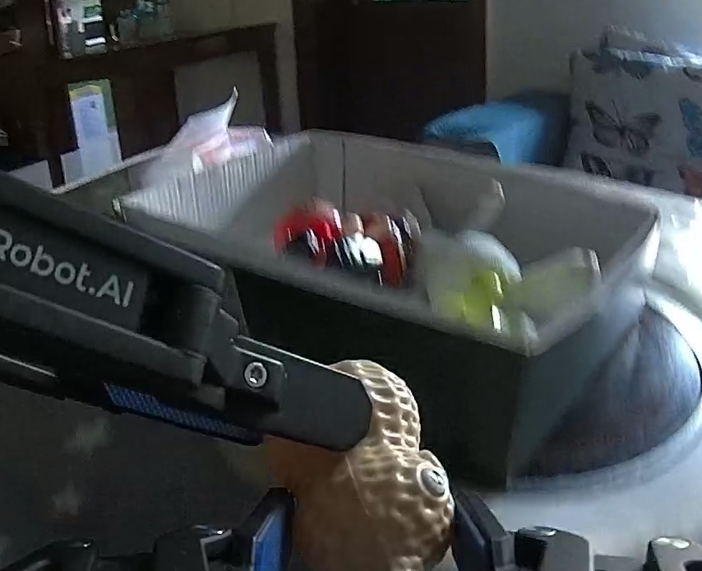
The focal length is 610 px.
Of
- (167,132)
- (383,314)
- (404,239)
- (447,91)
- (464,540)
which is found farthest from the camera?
(167,132)

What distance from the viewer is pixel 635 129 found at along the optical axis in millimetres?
1465

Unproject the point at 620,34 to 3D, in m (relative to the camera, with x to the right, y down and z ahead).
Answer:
(0.774, -0.759, 1.568)

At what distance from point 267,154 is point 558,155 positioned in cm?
135.4

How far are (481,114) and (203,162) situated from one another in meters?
1.121

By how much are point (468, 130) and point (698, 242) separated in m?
0.959

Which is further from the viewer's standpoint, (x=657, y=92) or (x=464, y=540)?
(x=657, y=92)

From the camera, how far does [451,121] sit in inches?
55.72

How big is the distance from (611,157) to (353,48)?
4.596 feet

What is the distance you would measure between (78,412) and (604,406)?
0.273 meters

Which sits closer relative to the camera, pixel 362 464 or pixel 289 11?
pixel 362 464

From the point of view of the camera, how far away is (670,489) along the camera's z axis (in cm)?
22.5

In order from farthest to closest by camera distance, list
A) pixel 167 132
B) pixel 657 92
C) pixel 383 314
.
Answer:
pixel 167 132, pixel 657 92, pixel 383 314

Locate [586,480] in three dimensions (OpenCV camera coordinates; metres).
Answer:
(0.101, 0.082, 0.237)

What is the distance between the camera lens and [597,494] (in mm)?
229

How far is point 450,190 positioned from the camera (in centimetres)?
42.4

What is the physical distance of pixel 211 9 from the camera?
101.48 inches

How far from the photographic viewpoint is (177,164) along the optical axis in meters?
0.502

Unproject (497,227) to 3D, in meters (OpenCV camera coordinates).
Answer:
(0.099, -0.041, 0.408)

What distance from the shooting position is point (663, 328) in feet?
1.124

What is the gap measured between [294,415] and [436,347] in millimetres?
113

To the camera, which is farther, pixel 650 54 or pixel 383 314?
pixel 650 54

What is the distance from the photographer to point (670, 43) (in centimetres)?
159.4
